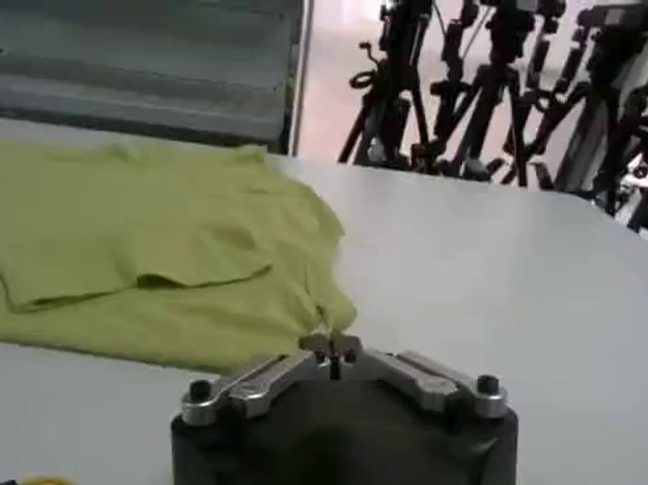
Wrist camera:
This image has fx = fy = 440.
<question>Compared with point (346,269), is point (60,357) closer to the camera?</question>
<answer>yes</answer>
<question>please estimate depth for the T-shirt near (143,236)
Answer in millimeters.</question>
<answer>324 mm</answer>
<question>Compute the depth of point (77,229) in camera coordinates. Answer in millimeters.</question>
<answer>327 mm</answer>
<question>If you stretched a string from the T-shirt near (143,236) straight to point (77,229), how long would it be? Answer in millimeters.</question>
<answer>52 mm</answer>
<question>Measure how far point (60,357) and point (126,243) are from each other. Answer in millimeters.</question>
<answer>115 mm</answer>
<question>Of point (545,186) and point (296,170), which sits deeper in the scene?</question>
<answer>point (545,186)</answer>
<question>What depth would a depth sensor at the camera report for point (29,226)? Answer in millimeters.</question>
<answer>323 mm</answer>
